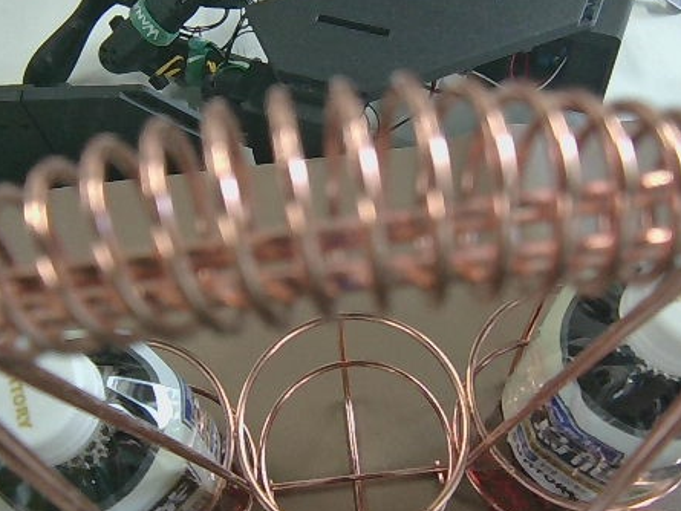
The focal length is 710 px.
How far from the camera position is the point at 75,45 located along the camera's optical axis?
1.953 feet

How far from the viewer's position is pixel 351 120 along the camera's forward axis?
2.59 inches

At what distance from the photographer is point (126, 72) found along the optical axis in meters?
0.580

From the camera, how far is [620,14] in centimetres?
48.7

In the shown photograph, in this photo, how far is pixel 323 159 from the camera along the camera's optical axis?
1.504ft

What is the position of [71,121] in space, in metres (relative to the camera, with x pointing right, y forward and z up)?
(-0.169, 0.444, 0.084)

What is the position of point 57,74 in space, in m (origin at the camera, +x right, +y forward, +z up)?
(-0.240, 0.602, 0.154)

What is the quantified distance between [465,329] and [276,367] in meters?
0.108

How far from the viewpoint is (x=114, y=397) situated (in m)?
0.195

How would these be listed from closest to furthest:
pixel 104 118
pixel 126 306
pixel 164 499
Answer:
pixel 126 306 < pixel 164 499 < pixel 104 118

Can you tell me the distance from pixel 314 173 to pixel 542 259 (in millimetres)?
393

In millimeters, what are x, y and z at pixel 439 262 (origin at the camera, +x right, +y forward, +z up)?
(9, 66, -1)

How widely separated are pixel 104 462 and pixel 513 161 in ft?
0.542

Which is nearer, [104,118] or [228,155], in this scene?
[228,155]

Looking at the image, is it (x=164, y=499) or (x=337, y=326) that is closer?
(x=164, y=499)

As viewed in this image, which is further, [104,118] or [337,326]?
[104,118]

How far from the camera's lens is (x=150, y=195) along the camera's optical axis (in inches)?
2.48

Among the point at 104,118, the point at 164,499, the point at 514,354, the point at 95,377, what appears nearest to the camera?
the point at 95,377

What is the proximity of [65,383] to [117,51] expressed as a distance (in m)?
0.501

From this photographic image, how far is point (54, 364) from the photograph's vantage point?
17.4 centimetres

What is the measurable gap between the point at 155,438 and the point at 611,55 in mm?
446

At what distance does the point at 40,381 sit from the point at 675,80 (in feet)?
2.087

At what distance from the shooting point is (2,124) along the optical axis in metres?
0.447
